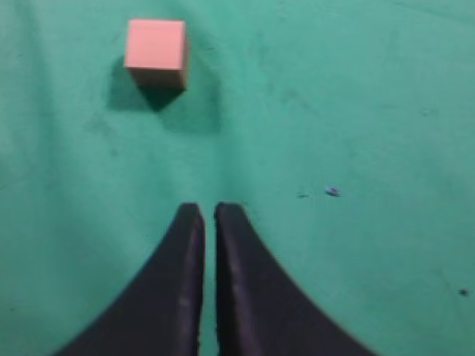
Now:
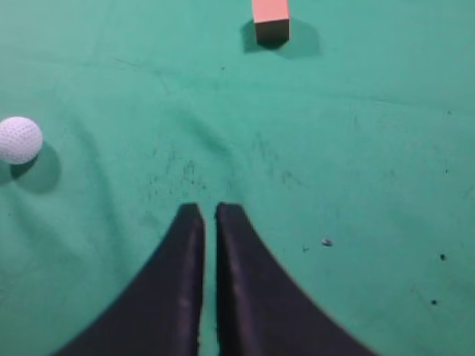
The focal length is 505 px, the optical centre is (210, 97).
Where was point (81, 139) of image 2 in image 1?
[16, 1]
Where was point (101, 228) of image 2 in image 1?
[33, 128]
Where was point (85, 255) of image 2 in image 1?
[7, 161]
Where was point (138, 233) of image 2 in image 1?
[82, 143]
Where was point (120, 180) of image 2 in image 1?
[65, 66]
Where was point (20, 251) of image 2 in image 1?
out of view
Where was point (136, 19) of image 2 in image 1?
out of view
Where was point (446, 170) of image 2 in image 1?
out of view
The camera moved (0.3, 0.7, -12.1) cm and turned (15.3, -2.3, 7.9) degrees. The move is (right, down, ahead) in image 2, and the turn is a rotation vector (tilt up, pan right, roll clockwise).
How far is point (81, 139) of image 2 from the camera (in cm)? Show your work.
Same point in image 1: (16, 1)
Lens distortion: small
Without the rotation = (16, 1) rotated by (-15.3, 2.3, -7.9) degrees = (39, 163)
Disparity in x = 39 - 81 = -42 px
Pixels from centre = 39 - 210 = -171 px
Depth = (focal length · move right - pixels from centre · move ahead) / disparity = (505 · 0.3 - (-171) · (-12.1)) / (-42) = (151.5 - 2069.1) / (-42) = -1917.6 / (-42) = 45.7 cm
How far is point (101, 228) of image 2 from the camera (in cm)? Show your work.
Same point in image 1: (33, 128)
Lens distortion: small
Without the rotation = (33, 128) rotated by (-15.3, 2.3, -7.9) degrees = (61, 292)
Disparity in y = 292 - 228 = 64 px
Pixels from centre = 292 - 97 = 195 px
Depth = (focal length · move down - pixels from centre · move ahead) / disparity = (505 · 0.7 - 195 · (-12.1)) / 64 = (353.5 - (-2359.5)) / 64 = 2713 / 64 = 42.4 cm
